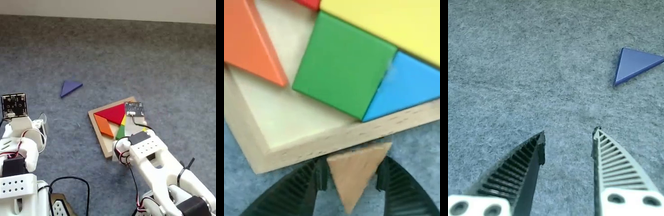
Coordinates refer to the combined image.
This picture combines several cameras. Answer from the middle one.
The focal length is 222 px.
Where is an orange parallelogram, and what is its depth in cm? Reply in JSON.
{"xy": [237, 37], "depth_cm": 9.8}
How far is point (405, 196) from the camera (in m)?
0.090
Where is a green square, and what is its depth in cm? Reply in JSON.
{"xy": [343, 66], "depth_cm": 9.8}
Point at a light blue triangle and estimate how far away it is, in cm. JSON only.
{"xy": [410, 87], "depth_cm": 9.9}
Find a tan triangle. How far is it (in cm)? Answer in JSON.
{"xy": [356, 159], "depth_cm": 11.2}
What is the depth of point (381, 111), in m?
0.103
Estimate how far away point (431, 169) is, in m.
0.120
